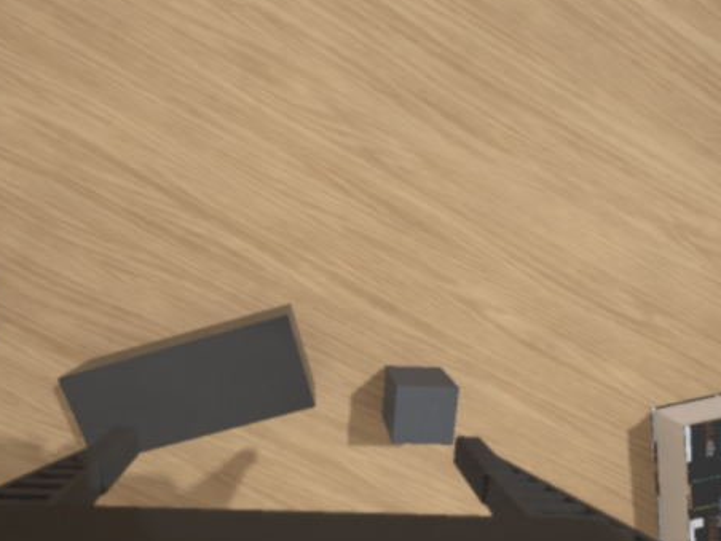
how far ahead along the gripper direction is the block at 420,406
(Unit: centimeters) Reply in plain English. The approach depth from the fingertips to the block at 420,406 is about 10.4 cm.
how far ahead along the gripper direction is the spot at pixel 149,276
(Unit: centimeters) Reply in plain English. The approach depth from the fingertips to the spot at pixel 149,276 is about 13.7 cm.
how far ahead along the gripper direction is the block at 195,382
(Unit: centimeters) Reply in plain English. The approach depth from the fingertips to the block at 195,382 is about 10.4 cm.
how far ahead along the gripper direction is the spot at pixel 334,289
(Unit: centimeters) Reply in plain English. The approach depth from the fingertips to the spot at pixel 334,289 is about 13.7 cm.
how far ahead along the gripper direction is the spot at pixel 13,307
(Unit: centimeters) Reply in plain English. The approach depth from the fingertips to the spot at pixel 13,307 is about 13.9 cm.
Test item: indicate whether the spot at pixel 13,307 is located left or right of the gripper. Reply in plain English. Relative to the gripper, the spot at pixel 13,307 is on the left.
